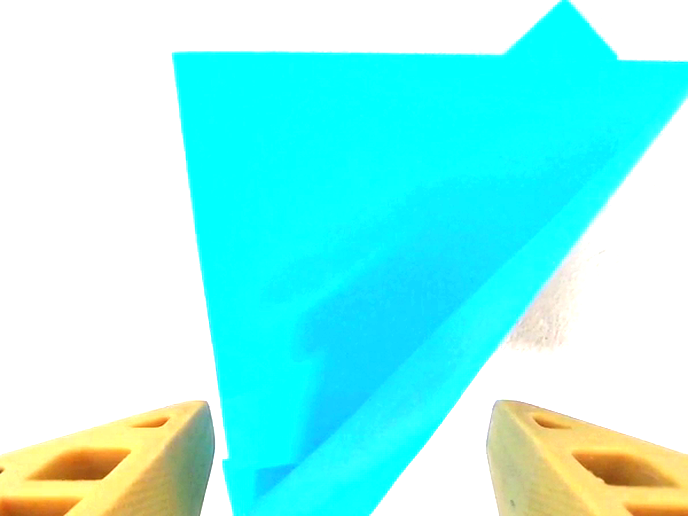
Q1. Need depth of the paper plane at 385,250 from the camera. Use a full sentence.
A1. The camera is separated from the paper plane at 385,250 by 9.8 centimetres.

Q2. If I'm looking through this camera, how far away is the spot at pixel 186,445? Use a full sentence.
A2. The camera's distance to the spot at pixel 186,445 comes out to 8.1 centimetres.

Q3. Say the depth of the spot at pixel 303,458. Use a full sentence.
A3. The camera's distance to the spot at pixel 303,458 comes out to 11.5 centimetres.

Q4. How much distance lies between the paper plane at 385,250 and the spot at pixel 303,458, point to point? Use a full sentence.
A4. The direct distance between the paper plane at 385,250 and the spot at pixel 303,458 works out to 5.9 centimetres.

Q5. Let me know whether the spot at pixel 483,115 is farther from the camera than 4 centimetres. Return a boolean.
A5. true

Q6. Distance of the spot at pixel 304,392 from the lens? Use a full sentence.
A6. The depth at the spot at pixel 304,392 is 10.9 centimetres.

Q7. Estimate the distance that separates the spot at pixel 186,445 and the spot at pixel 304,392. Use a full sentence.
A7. The segment joining the spot at pixel 186,445 and the spot at pixel 304,392 has a length of 3.4 centimetres.

